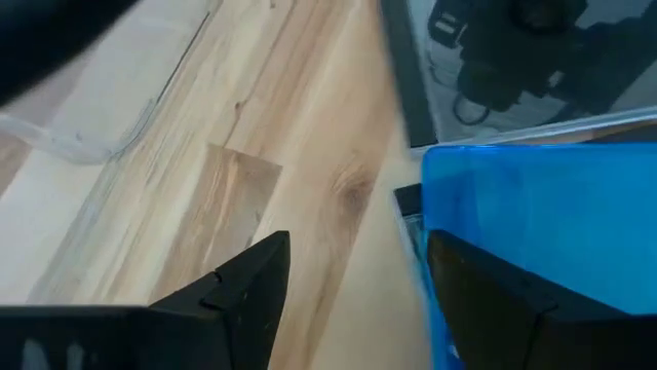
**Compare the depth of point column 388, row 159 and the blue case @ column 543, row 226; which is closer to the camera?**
blue case @ column 543, row 226

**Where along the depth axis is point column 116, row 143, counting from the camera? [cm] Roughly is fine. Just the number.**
17

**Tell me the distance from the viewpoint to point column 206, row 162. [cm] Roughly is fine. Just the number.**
17

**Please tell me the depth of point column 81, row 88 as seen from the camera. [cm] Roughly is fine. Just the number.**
19

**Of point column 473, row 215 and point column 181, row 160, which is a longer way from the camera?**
point column 181, row 160

